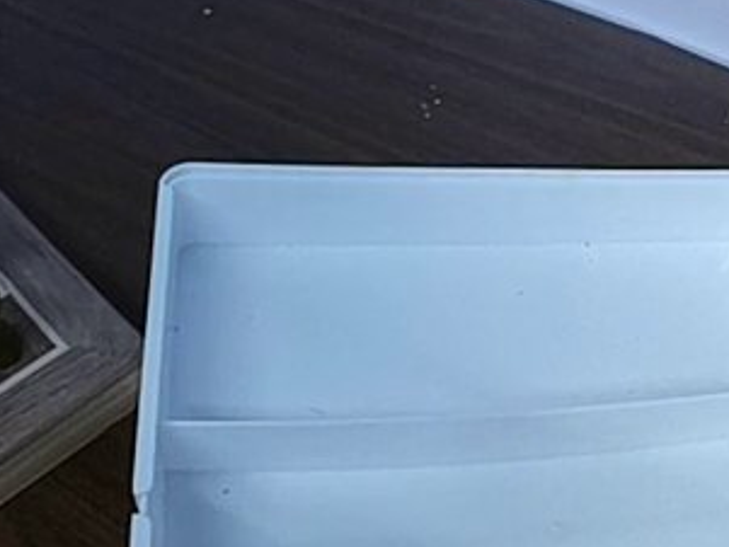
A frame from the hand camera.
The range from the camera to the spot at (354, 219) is 33 centimeters.
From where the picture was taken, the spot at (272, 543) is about 25 centimeters away.
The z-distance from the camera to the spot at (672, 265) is 35 centimeters.
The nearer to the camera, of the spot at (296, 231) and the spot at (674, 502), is the spot at (674, 502).
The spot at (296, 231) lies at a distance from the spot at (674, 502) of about 18 centimeters.
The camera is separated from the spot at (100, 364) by 26 centimeters.
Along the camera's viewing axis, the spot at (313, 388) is 29 centimeters out.
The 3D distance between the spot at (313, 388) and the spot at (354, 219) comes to 7 centimeters.
